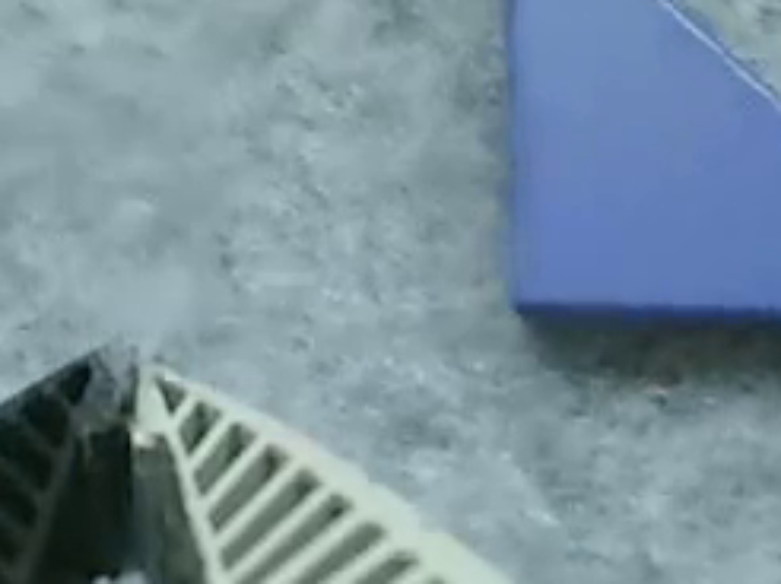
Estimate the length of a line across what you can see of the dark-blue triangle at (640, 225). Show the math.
Real size ≈ 3.0 cm
Opposite edges: (562, 312), (767, 86)
Apparent size = sqrt((767 - 562)^2 + (312 - 86)^2) = 305 px
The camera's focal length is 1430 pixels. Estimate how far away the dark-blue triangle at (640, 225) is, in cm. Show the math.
Depth = focal length * real size / apparent size = 1430 * 3.0 / 305 = 14.1 cm
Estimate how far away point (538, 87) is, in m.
0.145
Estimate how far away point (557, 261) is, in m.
0.142
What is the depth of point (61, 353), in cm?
16.2
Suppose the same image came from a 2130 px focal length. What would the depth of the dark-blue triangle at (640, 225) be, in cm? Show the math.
Depth = focal length * real size / apparent size = 2130 * 3.0 / 305 = 21.0 cm
